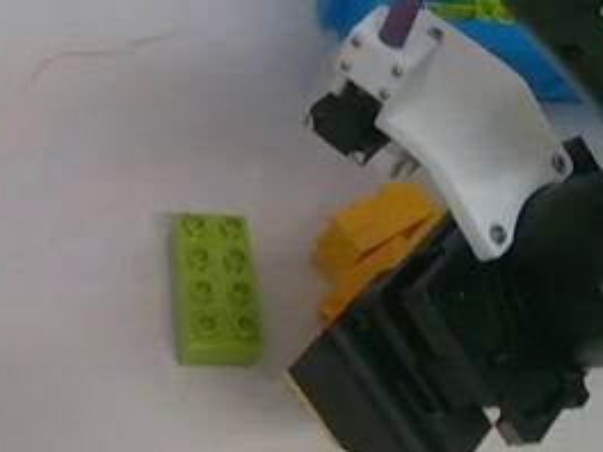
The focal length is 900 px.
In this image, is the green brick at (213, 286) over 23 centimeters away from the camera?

Yes.

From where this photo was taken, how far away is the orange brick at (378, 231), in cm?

39.5 centimeters.

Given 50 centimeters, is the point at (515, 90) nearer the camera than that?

Yes.

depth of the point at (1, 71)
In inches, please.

16.6 inches.

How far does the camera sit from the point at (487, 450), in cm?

38.7 centimeters.

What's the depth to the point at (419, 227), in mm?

408 millimeters.

